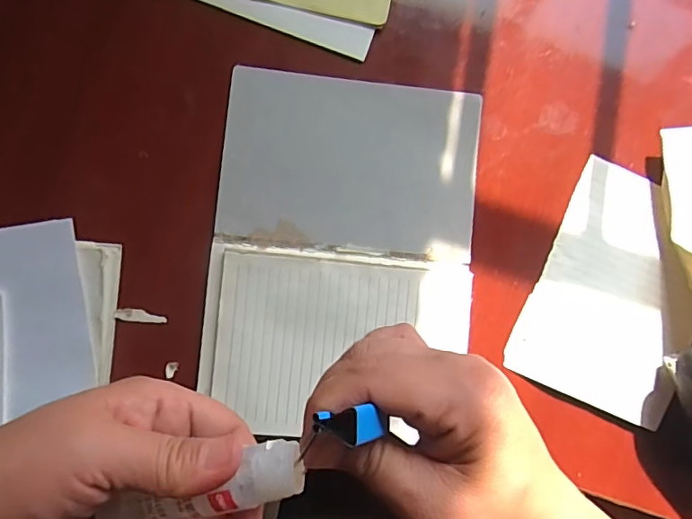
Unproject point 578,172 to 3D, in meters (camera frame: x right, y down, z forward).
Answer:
(0.201, -0.075, 0.456)

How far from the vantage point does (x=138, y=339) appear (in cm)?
41.5

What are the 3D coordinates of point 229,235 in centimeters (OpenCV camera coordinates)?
(-9.3, -1.9, 42.0)

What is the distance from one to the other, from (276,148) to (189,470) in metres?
0.292

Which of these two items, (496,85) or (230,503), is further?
(496,85)

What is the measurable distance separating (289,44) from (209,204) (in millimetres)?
149

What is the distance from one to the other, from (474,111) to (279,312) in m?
0.234

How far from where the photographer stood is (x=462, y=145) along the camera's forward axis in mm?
445

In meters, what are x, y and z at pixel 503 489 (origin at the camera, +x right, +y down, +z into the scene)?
(0.057, 0.083, 0.189)

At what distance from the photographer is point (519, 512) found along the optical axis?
0.623 ft

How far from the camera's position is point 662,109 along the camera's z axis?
46.4 cm

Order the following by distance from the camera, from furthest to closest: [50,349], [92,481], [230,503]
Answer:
[50,349] > [230,503] > [92,481]

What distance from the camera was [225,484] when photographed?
0.651ft

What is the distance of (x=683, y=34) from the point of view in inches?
18.68

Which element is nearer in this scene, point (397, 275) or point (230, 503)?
point (230, 503)

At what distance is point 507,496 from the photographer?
0.619 feet

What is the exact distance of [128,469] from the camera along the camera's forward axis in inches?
7.30

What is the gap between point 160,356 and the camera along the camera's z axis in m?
0.415

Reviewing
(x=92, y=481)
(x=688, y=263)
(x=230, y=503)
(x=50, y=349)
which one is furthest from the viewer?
(x=688, y=263)

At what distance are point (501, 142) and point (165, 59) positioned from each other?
287mm

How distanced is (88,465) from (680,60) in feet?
1.794

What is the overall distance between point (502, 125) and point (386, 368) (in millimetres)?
322
